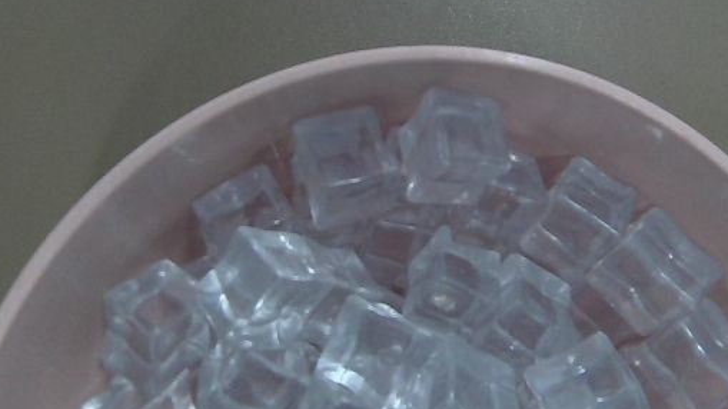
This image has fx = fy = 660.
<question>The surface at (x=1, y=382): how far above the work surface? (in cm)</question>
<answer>roughly 9.8 centimetres</answer>
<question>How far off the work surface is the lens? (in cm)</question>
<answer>roughly 24.4 centimetres</answer>
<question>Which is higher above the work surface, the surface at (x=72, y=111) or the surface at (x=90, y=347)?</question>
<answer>the surface at (x=90, y=347)</answer>
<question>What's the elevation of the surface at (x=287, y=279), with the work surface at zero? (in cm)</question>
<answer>roughly 7.3 centimetres</answer>
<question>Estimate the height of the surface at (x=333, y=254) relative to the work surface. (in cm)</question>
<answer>roughly 6.3 centimetres</answer>
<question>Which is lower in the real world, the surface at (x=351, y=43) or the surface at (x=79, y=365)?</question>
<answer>the surface at (x=351, y=43)</answer>
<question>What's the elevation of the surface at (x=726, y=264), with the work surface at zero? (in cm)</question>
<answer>roughly 8.0 centimetres</answer>
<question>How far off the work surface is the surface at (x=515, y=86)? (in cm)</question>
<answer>roughly 9.3 centimetres</answer>
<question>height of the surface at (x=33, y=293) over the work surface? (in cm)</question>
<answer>roughly 10.2 centimetres</answer>
